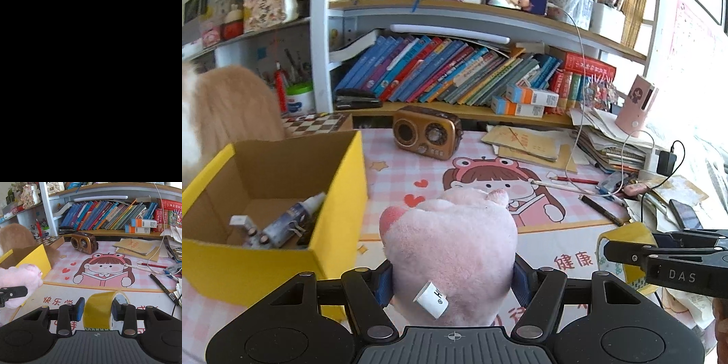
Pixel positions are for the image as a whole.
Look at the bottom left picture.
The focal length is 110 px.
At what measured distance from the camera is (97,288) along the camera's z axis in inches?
13.14

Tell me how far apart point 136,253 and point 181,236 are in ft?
0.784

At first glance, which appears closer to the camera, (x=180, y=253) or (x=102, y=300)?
(x=102, y=300)

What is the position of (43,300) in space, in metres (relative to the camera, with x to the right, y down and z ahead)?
(-0.151, 0.085, 0.324)

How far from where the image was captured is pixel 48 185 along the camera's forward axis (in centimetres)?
49.4

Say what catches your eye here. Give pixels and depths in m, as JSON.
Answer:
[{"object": "box", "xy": [33, 257], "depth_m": 0.353}, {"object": "plush", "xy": [16, 278], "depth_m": 0.163}, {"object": "pencil", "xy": [153, 265], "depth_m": 0.369}, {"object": "furry cat", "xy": [6, 239], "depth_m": 0.437}]

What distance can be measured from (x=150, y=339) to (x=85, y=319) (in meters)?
0.086

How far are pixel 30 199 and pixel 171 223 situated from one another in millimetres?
882

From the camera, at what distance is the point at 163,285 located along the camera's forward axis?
281 millimetres

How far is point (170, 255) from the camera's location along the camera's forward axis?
40.2 centimetres

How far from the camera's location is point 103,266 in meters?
0.420

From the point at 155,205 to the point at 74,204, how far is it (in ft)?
1.621

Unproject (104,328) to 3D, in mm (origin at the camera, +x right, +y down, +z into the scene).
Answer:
(14, 59, 108)

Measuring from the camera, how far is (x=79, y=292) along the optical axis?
1.080 ft

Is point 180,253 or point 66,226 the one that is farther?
point 66,226

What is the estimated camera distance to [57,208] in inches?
27.46

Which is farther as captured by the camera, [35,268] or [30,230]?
[30,230]

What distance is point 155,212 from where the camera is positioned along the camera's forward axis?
0.484m
